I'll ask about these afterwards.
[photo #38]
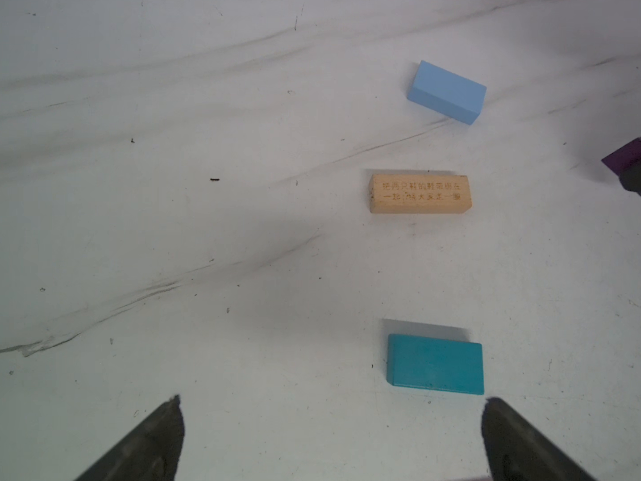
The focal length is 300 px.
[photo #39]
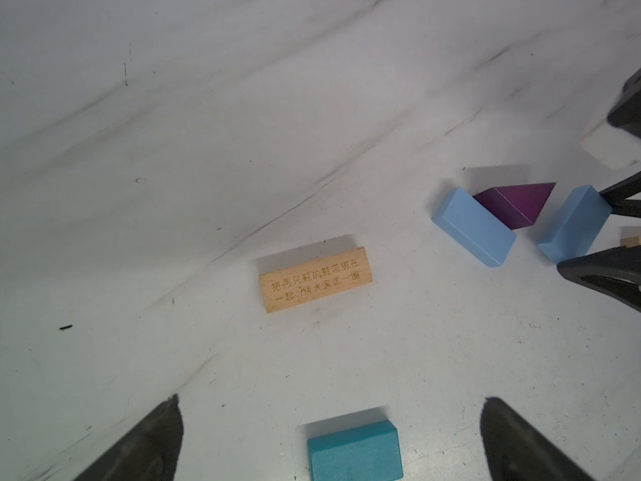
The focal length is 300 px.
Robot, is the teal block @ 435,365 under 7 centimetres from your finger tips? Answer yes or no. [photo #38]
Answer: No
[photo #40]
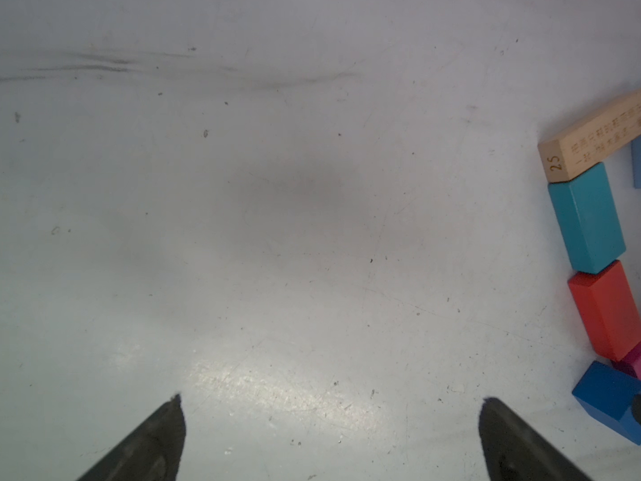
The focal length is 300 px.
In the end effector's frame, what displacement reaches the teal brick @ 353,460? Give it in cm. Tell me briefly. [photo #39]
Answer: Roughly 2.3 centimetres to the right, 11.7 centimetres down and 5.0 centimetres forward.
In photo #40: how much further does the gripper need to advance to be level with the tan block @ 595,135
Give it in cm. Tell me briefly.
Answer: Something like 12.3 centimetres.
